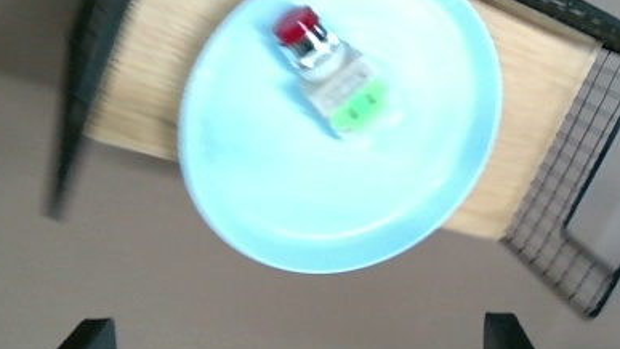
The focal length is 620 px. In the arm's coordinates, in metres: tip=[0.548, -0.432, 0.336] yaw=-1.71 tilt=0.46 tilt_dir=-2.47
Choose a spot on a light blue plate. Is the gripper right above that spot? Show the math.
Light blue plate: at (303, 199)
Spot straight below the gripper: (206, 96)
Gap right in the image ≈ 0.050 m
Gap up in the image ≈ -0.076 m
Image right, in the arm's axes = (cos(yaw), sin(yaw)) = (cos(-1.71), sin(-1.71)) = (-0.139, -0.990)
Image up, in the arm's axes = (-sin(yaw), cos(yaw)) = (0.990, -0.139)
Move = gap right × image right + gap up × image up = 0.050 × (-0.139, -0.990) + (-0.076) × (0.990, -0.139) = (-0.082, -0.039) m
New position = tip + move = (0.548, -0.432) + (-0.082, -0.039) = (0.466, -0.471) m
Distance to move = √((-0.082)² + (-0.039)²) = 0.091 m
Lined up (within 0.02 m)? 0.091 ≥ 0.02, so no
